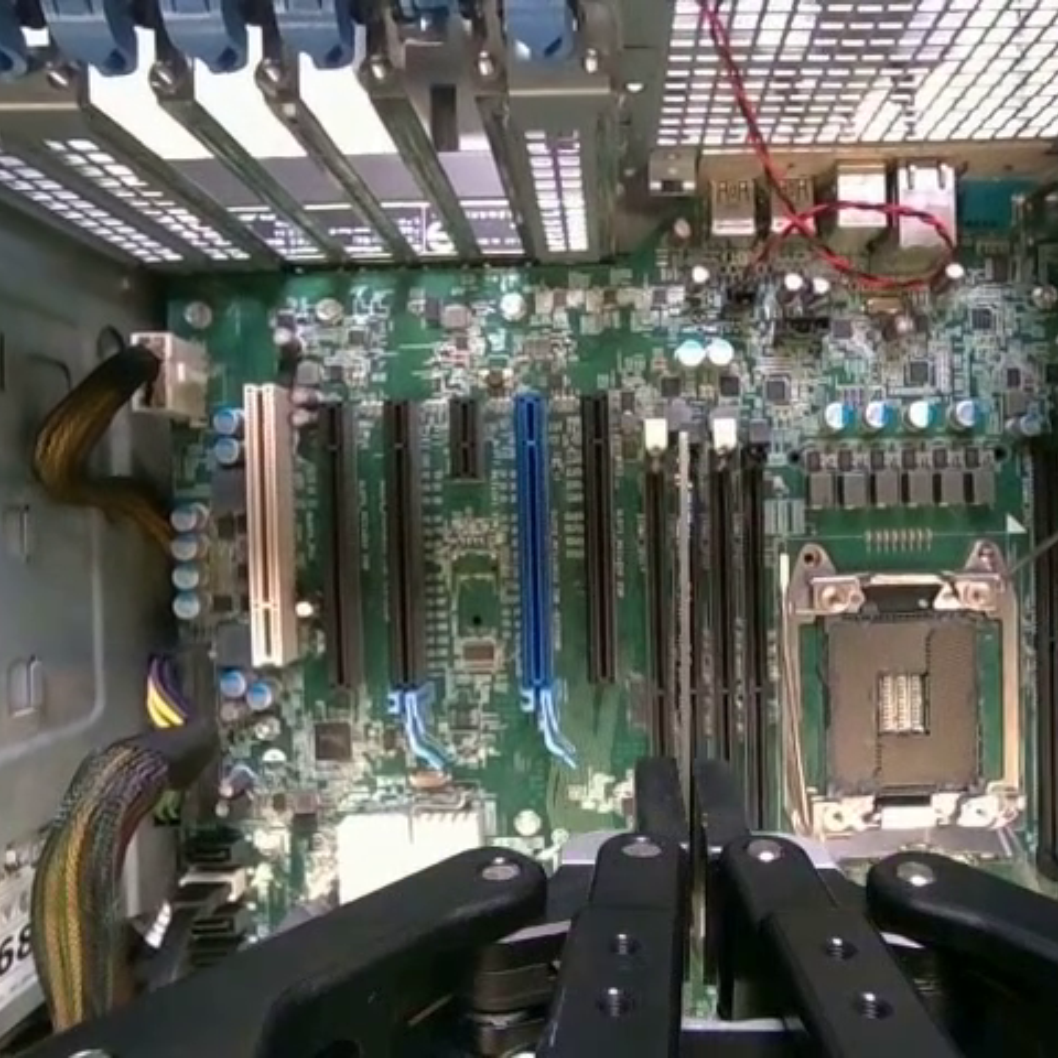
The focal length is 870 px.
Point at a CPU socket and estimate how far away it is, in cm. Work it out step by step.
Pixel: (902, 695)
Edge pixels: (787, 697), (1017, 697)
Size in pixels = 1017 - 787 = 230 px
Real size: about 7.4 cm
Depth = focal length * real size / size in pixels = 870 * 7.4 / 230 = 28.0 cm
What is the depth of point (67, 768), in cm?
22.8
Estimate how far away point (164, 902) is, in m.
0.267
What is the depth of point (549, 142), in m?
0.185
